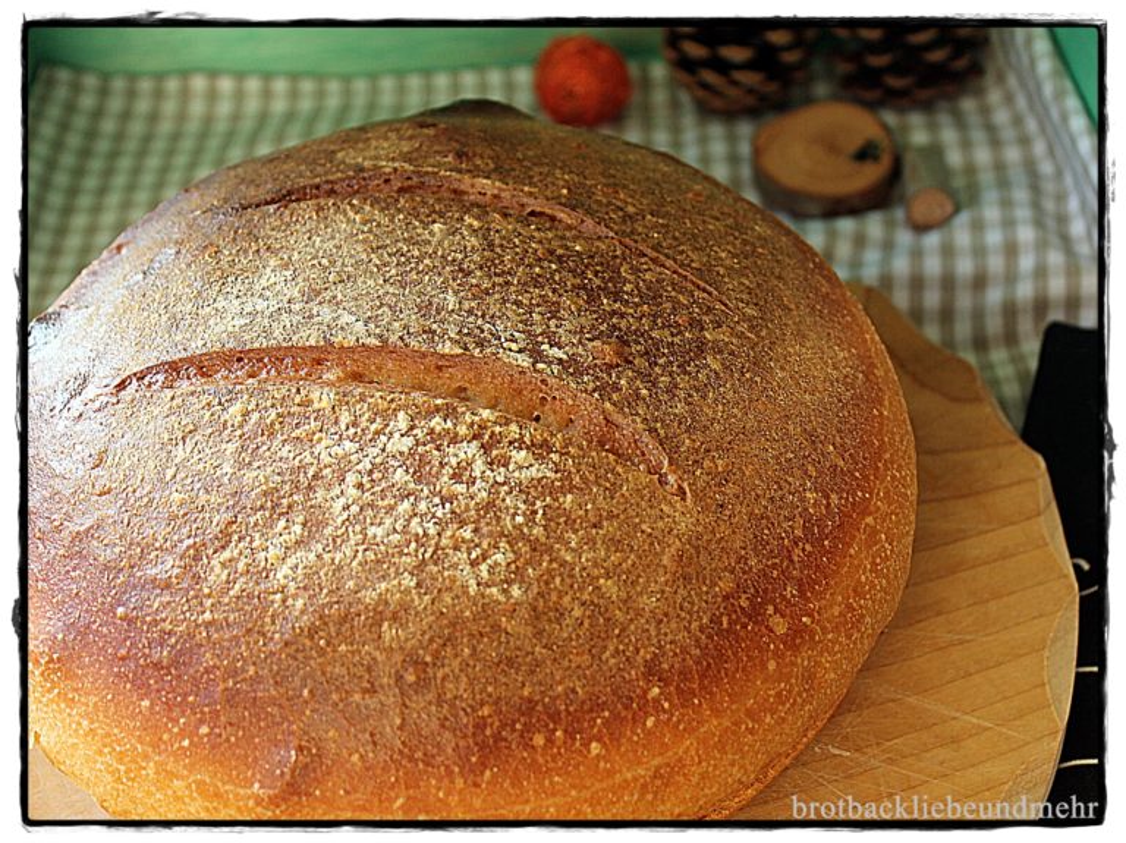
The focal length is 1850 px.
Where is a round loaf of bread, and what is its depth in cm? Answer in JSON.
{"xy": [453, 484], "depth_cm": 51.4}
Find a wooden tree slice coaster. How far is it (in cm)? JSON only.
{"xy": [826, 160], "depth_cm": 73.2}
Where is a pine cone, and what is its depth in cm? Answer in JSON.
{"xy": [738, 63], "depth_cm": 74.1}
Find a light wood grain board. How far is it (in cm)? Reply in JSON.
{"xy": [944, 625], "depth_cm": 57.6}
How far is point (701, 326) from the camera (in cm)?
54.5
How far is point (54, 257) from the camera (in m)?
0.734
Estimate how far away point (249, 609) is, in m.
0.510
